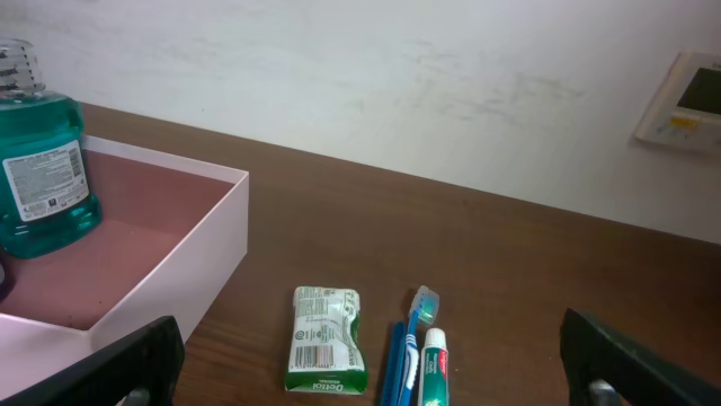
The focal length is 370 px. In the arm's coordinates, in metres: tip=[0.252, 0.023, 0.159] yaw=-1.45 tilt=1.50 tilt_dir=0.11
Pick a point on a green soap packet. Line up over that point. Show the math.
Green soap packet: at (327, 364)
Where the gripper would land: below the picture
Offset right in the picture ~ 0.003 m
Offset up in the picture ~ 0.094 m
Picture right, in the arm's axes = (cos(yaw), sin(yaw)) = (cos(-1.45), sin(-1.45)) = (0.121, -0.993)
Picture up, in the arm's axes = (-sin(yaw), cos(yaw)) = (0.993, 0.121)
Move = offset right * picture right + offset up * picture up = 0.003 * (0.121, -0.993) + 0.094 * (0.993, 0.121) = (0.094, 0.008) m
Goal = tip + move = (0.252, 0.023) + (0.094, 0.008) = (0.346, 0.031) m
Distance to move = sqrt(0.094**2 + 0.008**2) = 0.094 m
Lined up before the move (within 0.02 m)? 0.094 >= 0.02, so no
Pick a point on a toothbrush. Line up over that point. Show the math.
Toothbrush: at (426, 300)
Where the gripper would land: below the picture
Offset right in the picture ~ 0.093 m
Offset up in the picture ~ 0.190 m
Picture right, in the arm's axes = (cos(yaw), sin(yaw)) = (cos(-1.45), sin(-1.45)) = (0.121, -0.993)
Picture up, in the arm's axes = (-sin(yaw), cos(yaw)) = (0.993, 0.121)
Move = offset right * picture right + offset up * picture up = 0.093 * (0.121, -0.993) + 0.190 * (0.993, 0.121) = (0.200, -0.069) m
Goal = tip + move = (0.252, 0.023) + (0.200, -0.069) = (0.452, -0.046) m
Distance to move = sqrt(0.200**2 + (-0.069)**2) = 0.212 m
Lined up before the move (within 0.02 m)? 0.212 >= 0.02, so no
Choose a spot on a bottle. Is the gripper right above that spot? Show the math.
Bottle: at (51, 213)
Where the gripper would land: below the picture
Offset right in the picture ~ -0.249 m
Offset up in the picture ~ 0.201 m
Picture right, in the arm's axes = (cos(yaw), sin(yaw)) = (cos(-1.45), sin(-1.45)) = (0.121, -0.993)
Picture up, in the arm's axes = (-sin(yaw), cos(yaw)) = (0.993, 0.121)
Move = offset right * picture right + offset up * picture up = -0.249 * (0.121, -0.993) + 0.201 * (0.993, 0.121) = (0.169, 0.272) m
Goal = tip + move = (0.252, 0.023) + (0.169, 0.272) = (0.421, 0.295) m
Distance to move = sqrt(0.169**2 + 0.272**2) = 0.320 m
Lined up (within 0.02 m)? 0.320 >= 0.02, so no
